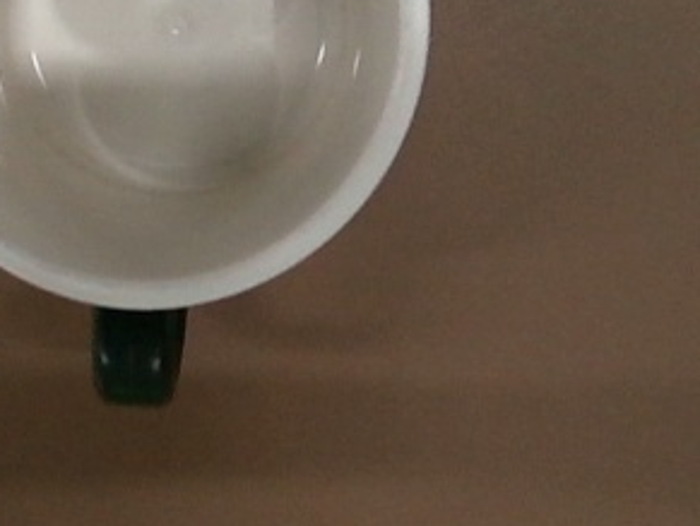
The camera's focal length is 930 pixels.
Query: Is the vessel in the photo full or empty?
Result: It appears empty.
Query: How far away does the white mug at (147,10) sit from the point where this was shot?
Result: 231 mm
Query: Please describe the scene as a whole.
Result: A mug with a pale, glossy interior is viewed from above, partly cut off by the upper and left edges of the photo. Its dark green handle points toward the bottom of the picture. The rest of the view is a plain brown surface with soft shadows.
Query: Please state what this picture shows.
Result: The picture shows a mug with a white interior and a dark green handle, seen from above on a brown surface.
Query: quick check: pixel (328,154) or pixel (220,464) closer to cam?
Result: Pixel (328,154)
